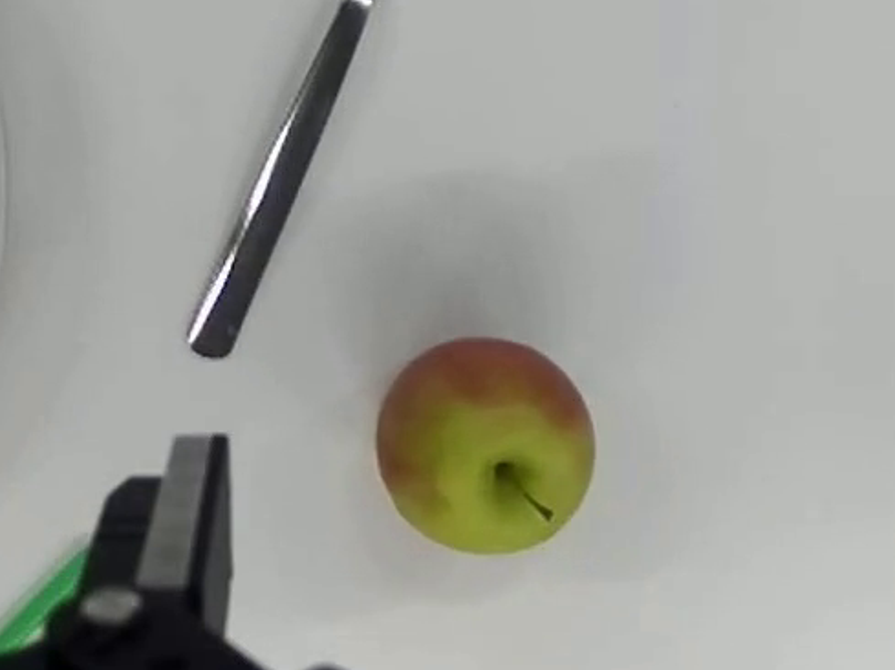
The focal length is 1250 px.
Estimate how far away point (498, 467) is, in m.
0.379
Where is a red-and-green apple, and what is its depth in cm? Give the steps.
Position in the image: (485, 447)
Edge pixels: (376, 446), (595, 446)
Apparent span = 595 − 376 = 219 px
Actual span ≈ 6.6 cm
Distance from the camera = focal length × actual span / apparent span = 1250 × 6.6 / 219 = 37.7 cm
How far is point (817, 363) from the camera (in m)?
0.449
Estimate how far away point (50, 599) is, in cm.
42.5
